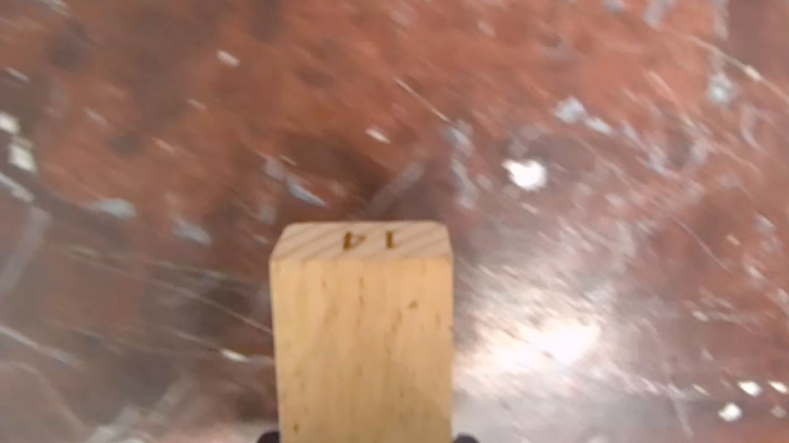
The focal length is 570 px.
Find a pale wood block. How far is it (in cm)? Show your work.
Position in the image: (359, 278)
Opposite edges: (281, 440), (451, 440)
Apparent size = 451 - 281 = 170 px
Physical size ≈ 2.4 cm
Distance from the camera = focal length * physical size / apparent size = 570 * 2.4 / 170 = 8.0 cm
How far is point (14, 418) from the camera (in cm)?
10.5
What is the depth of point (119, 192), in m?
0.098
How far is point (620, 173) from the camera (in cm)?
10.4
